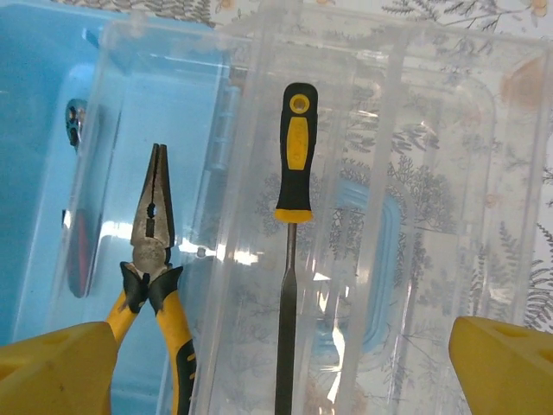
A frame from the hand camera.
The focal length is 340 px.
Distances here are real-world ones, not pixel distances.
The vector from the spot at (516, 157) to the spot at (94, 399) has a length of 308 millimetres.
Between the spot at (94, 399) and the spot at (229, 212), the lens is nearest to the spot at (94, 399).
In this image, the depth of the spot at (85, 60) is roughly 259 millimetres.
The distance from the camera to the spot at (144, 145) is 268 millimetres.
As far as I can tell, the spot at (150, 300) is 176 millimetres from the camera.
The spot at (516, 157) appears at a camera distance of 264 millimetres.
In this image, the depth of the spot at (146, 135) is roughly 268 millimetres.
